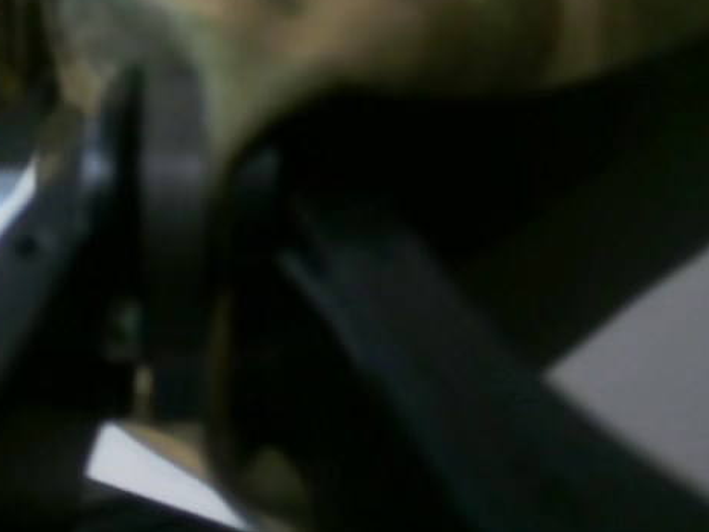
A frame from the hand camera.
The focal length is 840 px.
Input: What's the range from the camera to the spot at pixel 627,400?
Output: Approximately 16.3 cm.
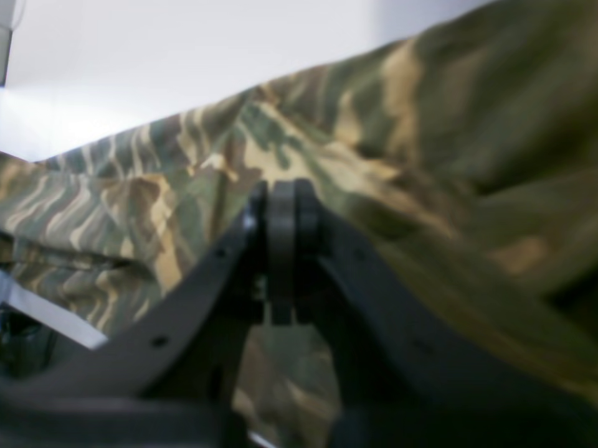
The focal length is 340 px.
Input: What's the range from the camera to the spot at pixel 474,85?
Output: Approximately 13.5 cm.
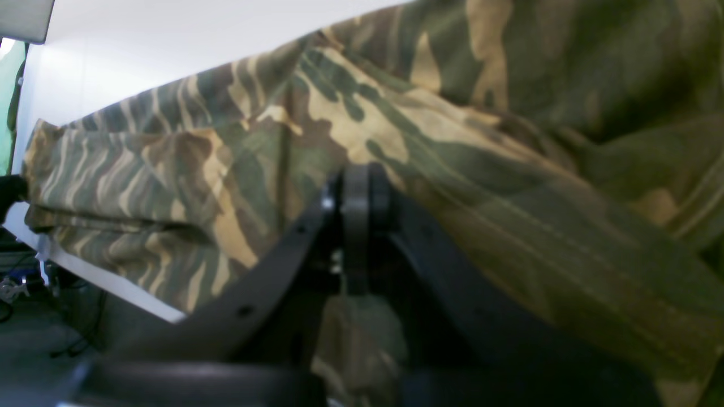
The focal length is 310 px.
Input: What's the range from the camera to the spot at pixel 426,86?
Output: Approximately 14.6 cm.
